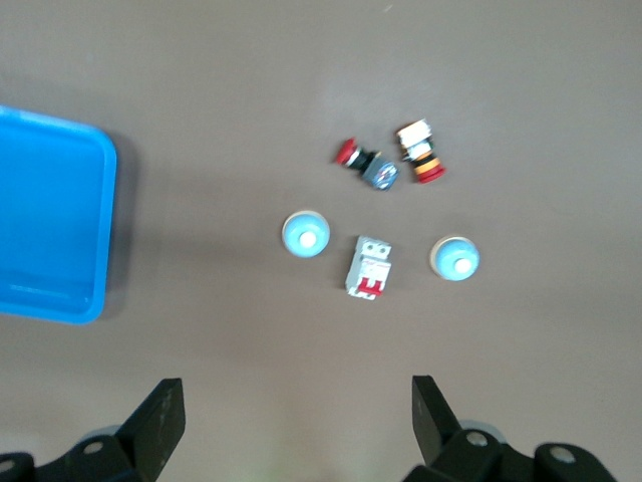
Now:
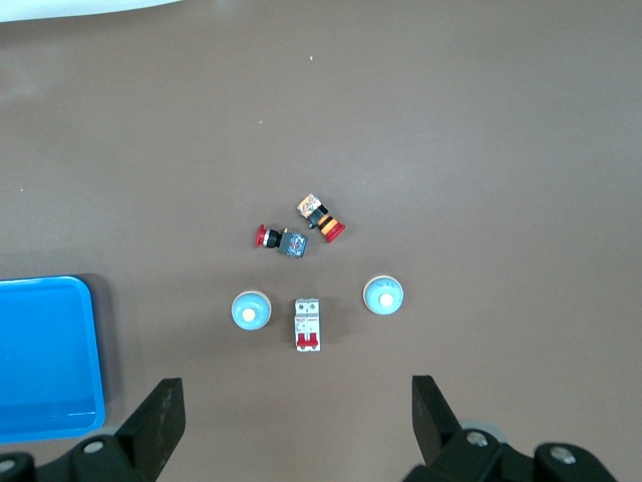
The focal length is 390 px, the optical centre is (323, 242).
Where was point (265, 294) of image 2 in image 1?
[326, 220]
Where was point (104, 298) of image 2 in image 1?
[130, 170]
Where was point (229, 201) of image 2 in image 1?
[318, 96]
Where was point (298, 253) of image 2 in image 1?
[383, 185]
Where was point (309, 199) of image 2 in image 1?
[418, 126]
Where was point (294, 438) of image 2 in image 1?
[308, 380]
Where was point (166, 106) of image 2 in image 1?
out of view
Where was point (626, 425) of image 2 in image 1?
[626, 442]
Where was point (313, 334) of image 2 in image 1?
[378, 282]
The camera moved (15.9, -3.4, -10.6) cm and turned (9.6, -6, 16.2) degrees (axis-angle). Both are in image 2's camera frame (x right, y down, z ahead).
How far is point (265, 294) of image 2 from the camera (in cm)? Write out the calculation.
In image 1: (326, 220)
Lens distortion: small
Without the rotation = (326, 220) rotated by (-9.6, 6, -16.2) degrees = (370, 279)
Shift in x = 370 - 265 = 105 px
Pixels from centre = 370 - 323 = 47 px
Depth = (focal length * move right - pixels from centre * move ahead) / shift = (390 * 15.9 - 47 * (-10.6)) / 105 = (6201 - (-498.2)) / 105 = 6699.2 / 105 = 63.8 cm
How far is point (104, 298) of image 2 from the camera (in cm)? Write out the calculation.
In image 1: (130, 170)
Lens distortion: small
Without the rotation = (130, 170) rotated by (-9.6, 6, -16.2) degrees = (176, 285)
Shift in x = 176 - 104 = 72 px
Pixels from centre = 176 - 323 = -147 px
Depth = (focal length * move right - pixels from centre * move ahead) / shift = (390 * 15.9 - (-147) * (-10.6)) / 72 = (6201 - 1558.2) / 72 = 4642.8 / 72 = 64.5 cm
